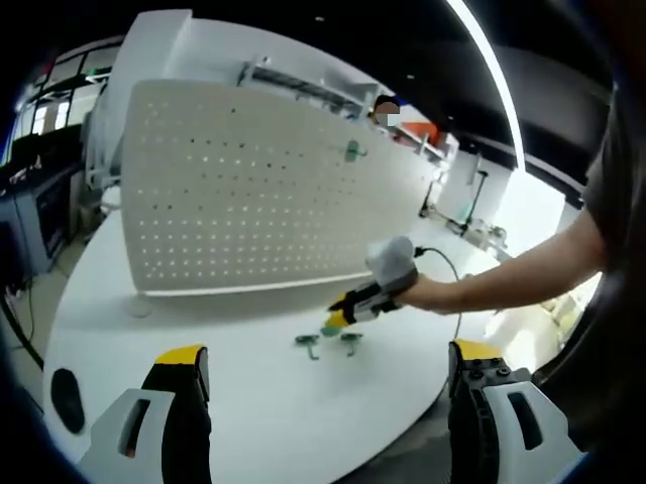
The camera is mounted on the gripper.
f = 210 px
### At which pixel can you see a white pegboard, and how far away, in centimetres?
<251, 193>, 33.0 centimeters

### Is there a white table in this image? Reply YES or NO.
YES.

